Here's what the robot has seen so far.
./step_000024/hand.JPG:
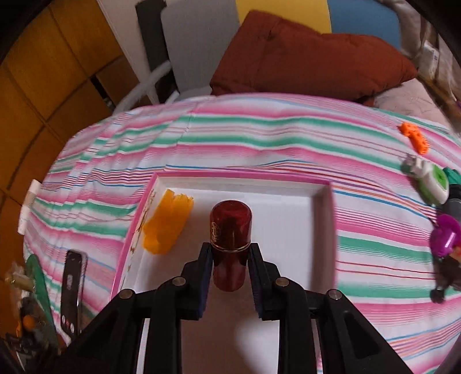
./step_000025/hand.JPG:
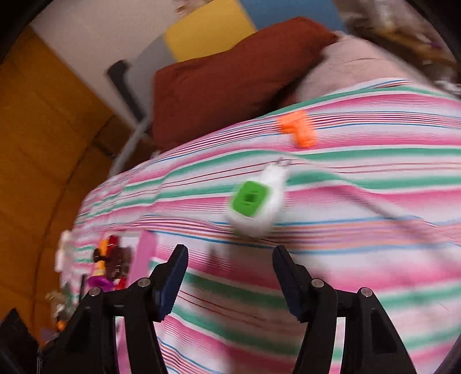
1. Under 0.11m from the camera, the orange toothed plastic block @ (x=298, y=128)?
No
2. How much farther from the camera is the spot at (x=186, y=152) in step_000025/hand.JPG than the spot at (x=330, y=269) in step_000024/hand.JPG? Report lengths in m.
0.224
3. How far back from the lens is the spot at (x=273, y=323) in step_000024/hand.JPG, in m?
0.118
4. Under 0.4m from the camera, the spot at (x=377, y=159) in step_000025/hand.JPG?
Yes
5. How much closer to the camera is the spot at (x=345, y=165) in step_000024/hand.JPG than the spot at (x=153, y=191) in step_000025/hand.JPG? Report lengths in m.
0.164
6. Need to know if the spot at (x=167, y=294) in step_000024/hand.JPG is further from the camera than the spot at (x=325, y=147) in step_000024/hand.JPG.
No
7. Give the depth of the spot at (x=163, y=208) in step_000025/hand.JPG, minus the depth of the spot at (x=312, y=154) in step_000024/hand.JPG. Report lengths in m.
0.093
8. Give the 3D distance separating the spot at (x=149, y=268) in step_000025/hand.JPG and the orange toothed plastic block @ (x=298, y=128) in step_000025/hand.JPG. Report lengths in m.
0.285
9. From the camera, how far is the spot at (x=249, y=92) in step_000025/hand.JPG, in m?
0.310
